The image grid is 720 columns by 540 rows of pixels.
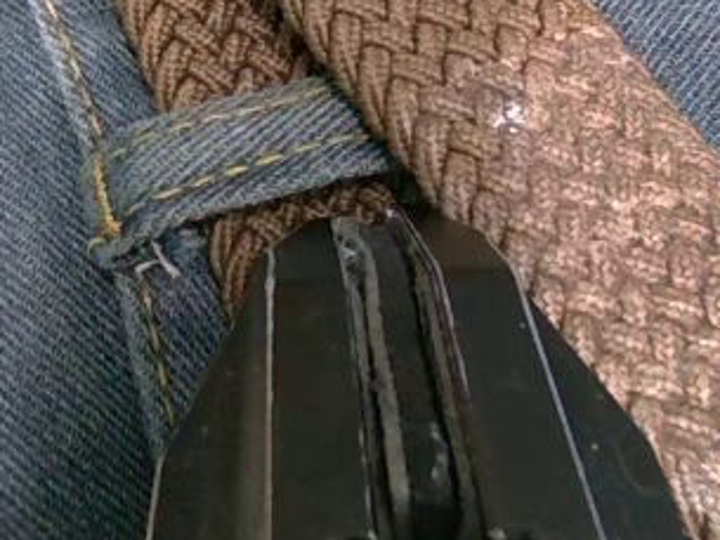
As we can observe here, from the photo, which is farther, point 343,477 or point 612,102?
point 612,102

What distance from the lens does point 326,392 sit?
6.5cm

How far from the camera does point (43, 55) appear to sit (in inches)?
4.26

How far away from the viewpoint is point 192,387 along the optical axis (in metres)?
0.095

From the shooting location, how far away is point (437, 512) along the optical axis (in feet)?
0.203

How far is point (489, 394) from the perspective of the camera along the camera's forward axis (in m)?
0.066

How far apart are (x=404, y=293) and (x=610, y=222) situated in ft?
0.080

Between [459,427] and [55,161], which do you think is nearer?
[459,427]

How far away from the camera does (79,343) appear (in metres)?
0.099

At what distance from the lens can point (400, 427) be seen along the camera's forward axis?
0.214 ft

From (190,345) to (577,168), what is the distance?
0.043m

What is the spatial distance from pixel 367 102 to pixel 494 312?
3.0cm

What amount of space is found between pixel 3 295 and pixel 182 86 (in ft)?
0.099

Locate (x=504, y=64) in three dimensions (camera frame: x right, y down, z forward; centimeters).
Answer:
(1.5, -2.1, 9.3)

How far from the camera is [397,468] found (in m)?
0.063

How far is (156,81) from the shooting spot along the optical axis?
0.102m

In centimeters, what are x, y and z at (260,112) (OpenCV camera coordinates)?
(-1.1, -1.7, 9.7)

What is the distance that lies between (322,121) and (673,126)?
0.117 ft

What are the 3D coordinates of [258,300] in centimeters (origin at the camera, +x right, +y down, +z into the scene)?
(-0.8, 0.2, 7.4)

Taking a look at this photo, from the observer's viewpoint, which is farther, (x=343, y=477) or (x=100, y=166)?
(x=100, y=166)
